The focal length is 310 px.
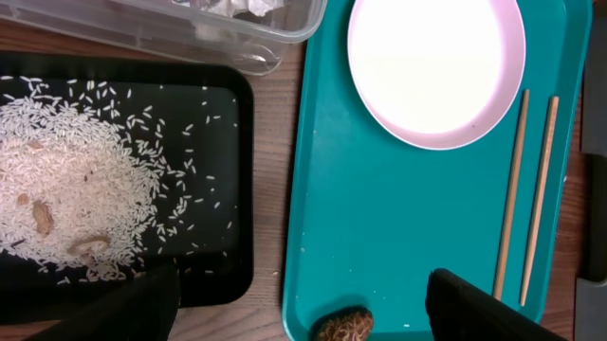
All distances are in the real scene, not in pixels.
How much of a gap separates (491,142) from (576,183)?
5.23 inches

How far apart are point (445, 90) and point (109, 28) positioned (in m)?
0.304

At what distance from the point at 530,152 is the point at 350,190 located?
0.218 meters

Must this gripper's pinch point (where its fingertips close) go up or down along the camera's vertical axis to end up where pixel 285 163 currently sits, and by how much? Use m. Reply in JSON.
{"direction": "up", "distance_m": 0.041}

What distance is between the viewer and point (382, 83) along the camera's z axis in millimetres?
293

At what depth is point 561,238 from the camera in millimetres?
365

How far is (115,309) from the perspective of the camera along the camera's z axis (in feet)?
0.213

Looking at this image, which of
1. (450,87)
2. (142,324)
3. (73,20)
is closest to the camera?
(142,324)

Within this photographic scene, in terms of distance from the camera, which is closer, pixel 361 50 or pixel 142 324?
pixel 142 324

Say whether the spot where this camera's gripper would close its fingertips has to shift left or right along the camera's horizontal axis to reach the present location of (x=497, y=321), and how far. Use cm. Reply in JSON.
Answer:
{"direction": "right", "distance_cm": 4.1}

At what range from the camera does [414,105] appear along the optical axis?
0.994 ft

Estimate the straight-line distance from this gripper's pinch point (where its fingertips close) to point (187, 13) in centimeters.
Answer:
14.9

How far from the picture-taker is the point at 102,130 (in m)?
0.244

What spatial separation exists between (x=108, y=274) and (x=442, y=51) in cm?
36.9

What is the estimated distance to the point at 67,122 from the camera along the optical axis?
238mm

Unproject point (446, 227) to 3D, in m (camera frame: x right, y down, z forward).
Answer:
(0.151, 0.060, 0.327)

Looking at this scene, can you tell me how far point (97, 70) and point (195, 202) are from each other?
0.125 metres

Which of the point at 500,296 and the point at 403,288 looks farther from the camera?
the point at 500,296

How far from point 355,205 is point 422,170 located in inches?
3.16

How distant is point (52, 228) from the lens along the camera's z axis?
0.240 m

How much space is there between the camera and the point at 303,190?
286 millimetres

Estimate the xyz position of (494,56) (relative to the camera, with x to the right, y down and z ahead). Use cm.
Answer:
(19.6, -11.9, 31.5)

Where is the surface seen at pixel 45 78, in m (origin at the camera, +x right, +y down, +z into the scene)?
(-0.198, -0.072, 0.234)

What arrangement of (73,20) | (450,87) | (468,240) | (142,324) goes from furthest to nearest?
(468,240) > (450,87) > (73,20) > (142,324)

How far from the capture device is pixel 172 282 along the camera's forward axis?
9.2 cm

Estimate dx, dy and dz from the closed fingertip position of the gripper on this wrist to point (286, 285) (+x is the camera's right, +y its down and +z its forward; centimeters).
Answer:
(-1.5, 7.2, 18.8)

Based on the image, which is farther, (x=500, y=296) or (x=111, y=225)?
(x=500, y=296)
